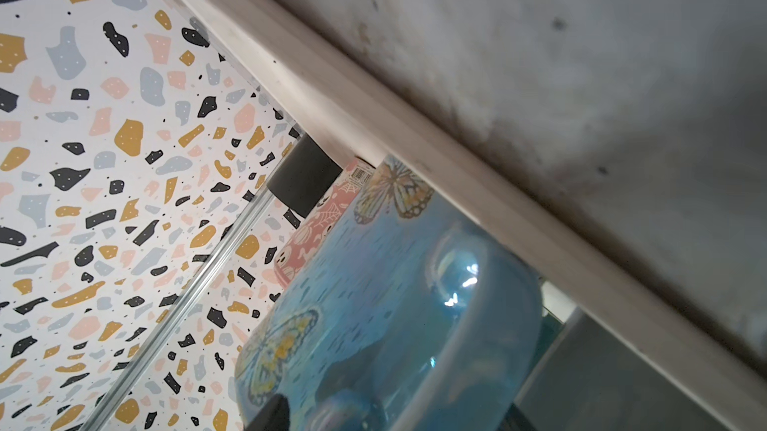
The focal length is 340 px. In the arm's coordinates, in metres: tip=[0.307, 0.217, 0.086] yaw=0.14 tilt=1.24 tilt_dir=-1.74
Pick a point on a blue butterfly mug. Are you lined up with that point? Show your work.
Blue butterfly mug: at (393, 343)
Going straight down, the gripper lands at: (403, 386)
Gap right in the image ≈ -0.010 m
Gap up in the image ≈ 0.000 m
Image right, in the arm's axes = (cos(yaw), sin(yaw)) = (cos(0.14), sin(0.14)) = (0.990, 0.140)
Image up, in the arm's axes = (-sin(yaw), cos(yaw)) = (-0.140, 0.990)
Move = gap right * image right + gap up * image up = -0.010 * (0.990, 0.140) + 0.000 * (-0.140, 0.990) = (-0.010, -0.001) m
Target = tip + move = (0.307, 0.217) + (-0.010, -0.001) = (0.297, 0.216) m
Length of the move = sqrt((-0.010)^2 + (-0.001)^2) = 0.010 m
Lined up (within 0.02 m)? 0.010 < 0.02, so yes
